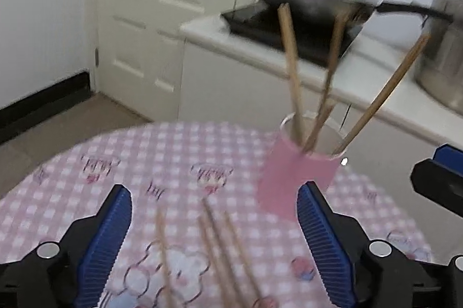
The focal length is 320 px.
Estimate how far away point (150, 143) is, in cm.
44.3
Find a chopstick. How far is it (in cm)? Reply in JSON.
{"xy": [227, 217], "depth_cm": 35.1}
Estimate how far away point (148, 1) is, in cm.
132.5
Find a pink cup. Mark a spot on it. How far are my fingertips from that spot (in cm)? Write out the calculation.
Where the fingertips would meet: at (214, 190), depth ≈ 13.1 cm
Pink cup: at (289, 167), depth ≈ 32.0 cm
Forward = object depth - fingertip depth = 32.0 - 13.1 = 18.9 cm
Right of the fingertips ≈ 7.9 cm
Down from the fingertips ≈ 2.7 cm
Total distance = sqrt(forward^2 + right^2 + down^2) = sqrt(18.9^2 + 7.9^2 + 2.7^2) = 20.7 cm
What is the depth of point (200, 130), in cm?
48.4
